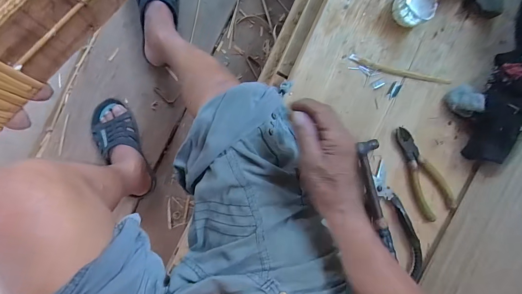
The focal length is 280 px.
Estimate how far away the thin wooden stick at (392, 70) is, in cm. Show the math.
Edges: (348, 56), (448, 84)
Actual span ≈ 16.5 cm
Span in pixels = √((448 − 348)² + (84 − 56)²) = 104 px
Distance from the camera = focal length × actual span ÷ span in pixels = 280 × 16.5 ÷ 104 = 44.4 cm
